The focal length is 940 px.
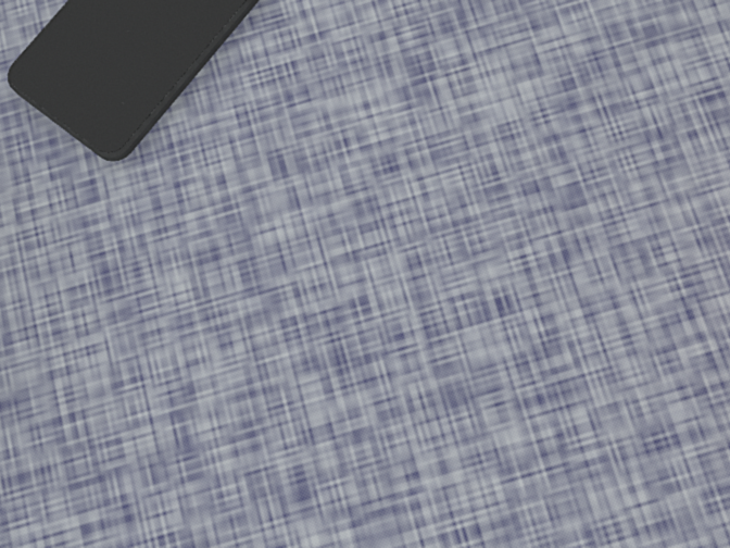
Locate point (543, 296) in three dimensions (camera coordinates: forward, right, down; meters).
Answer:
(0.409, 0.078, 0.010)

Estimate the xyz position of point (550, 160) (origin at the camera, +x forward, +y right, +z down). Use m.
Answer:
(0.423, 0.084, -0.051)

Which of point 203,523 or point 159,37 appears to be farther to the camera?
point 159,37

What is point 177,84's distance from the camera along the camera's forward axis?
1.441 feet

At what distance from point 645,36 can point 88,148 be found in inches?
10.41

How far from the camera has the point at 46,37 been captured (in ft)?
1.48

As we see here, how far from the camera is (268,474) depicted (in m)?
0.40

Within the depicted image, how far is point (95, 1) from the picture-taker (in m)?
0.45

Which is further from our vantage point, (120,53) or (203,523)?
(120,53)

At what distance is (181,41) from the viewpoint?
1.455ft

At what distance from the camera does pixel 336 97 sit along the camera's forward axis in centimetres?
43.9

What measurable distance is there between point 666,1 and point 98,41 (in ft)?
0.88

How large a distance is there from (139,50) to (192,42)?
0.084 ft

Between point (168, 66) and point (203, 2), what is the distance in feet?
0.12

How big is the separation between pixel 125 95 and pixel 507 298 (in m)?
0.20

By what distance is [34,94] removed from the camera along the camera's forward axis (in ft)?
1.46

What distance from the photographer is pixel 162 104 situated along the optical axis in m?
0.44

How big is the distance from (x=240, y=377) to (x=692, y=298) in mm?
199

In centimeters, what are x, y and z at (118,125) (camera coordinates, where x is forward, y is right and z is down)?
(43.6, -11.4, -6.9)

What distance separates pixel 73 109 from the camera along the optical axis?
440mm
